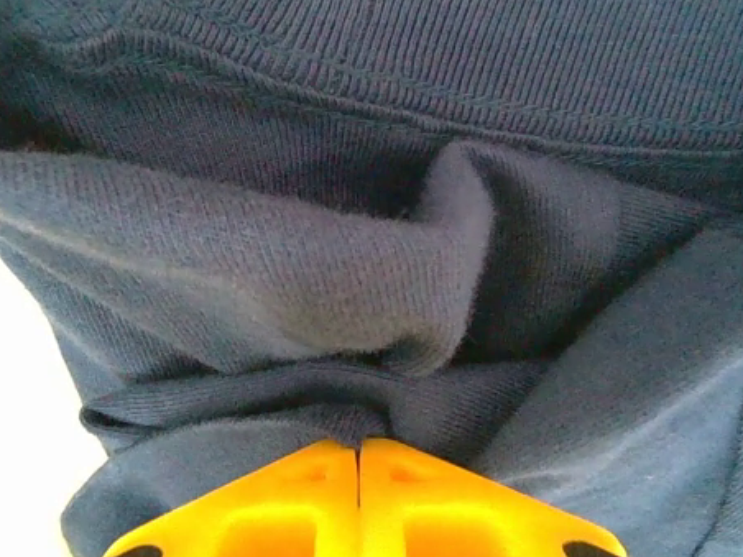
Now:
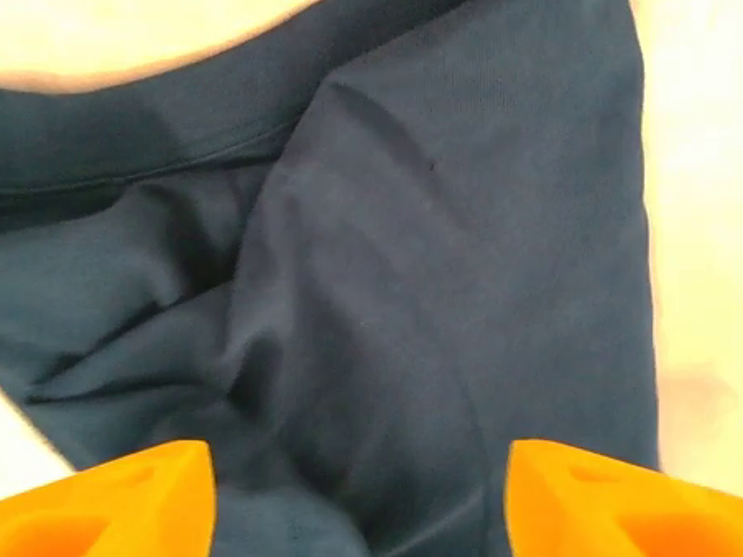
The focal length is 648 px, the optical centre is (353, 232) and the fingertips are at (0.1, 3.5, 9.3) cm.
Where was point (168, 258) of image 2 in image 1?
[469, 308]
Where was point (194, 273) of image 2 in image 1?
[482, 328]
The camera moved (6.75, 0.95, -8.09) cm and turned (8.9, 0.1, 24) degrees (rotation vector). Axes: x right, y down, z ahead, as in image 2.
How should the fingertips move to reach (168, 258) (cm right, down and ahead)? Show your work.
In image 1: (469, 308)
Lens distortion: small
With the camera's turn undone = (469, 308) rotated by (-8.9, -0.1, -24) degrees = (513, 354)
Parallax in x = 513 - 168 = 345 px
Pixels from centre = 513 - 353 = 160 px
Depth = (focal length * move right - pixels from centre * move ahead) / parallax = (648 * 6.75 - 160 * (-8.09)) / 345 = (4374 - (-1294.4)) / 345 = 5668.4 / 345 = 16.4 cm
Right of the camera = (x - centre x) * depth / focal length = (168 - 353) * 16.4 / 648 = -4.7 cm
Down from the camera = (y - centre y) * depth / focal length = (258 - 232) * 16.4 / 648 = 0.7 cm
From the fingertips = (right, down, depth) - fingertips = (-4.7, 0.7, 16.4) - (0.1, 3.5, 9.3) = (-4.8, -2.8, 7.1) cm
Between the fingers? no
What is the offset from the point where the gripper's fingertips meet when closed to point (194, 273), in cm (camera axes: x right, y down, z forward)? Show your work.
In image 1: (482, 328)
Lens distortion: small
With the camera's turn undone = (482, 328) rotated by (-8.9, -0.1, -24) degrees = (534, 368)
Parallax in x = 534 - 194 = 340 px
Pixels from centre = 534 - 353 = 181 px
Depth = (focal length * move right - pixels from centre * move ahead) / parallax = (648 * 6.75 - 181 * (-8.09)) / 340 = (4374 - (-1464.29)) / 340 = 5838.29 / 340 = 17.2 cm
Right of the camera = (x - centre x) * depth / focal length = (194 - 353) * 17.2 / 648 = -4.2 cm
Down from the camera = (y - centre y) * depth / focal length = (273 - 232) * 17.2 / 648 = 1.1 cm
From the fingertips = (right, down, depth) - fingertips = (-4.2, 1.1, 17.2) - (0.1, 3.5, 9.3) = (-4.3, -2.4, 7.9) cm
Between the fingers? no
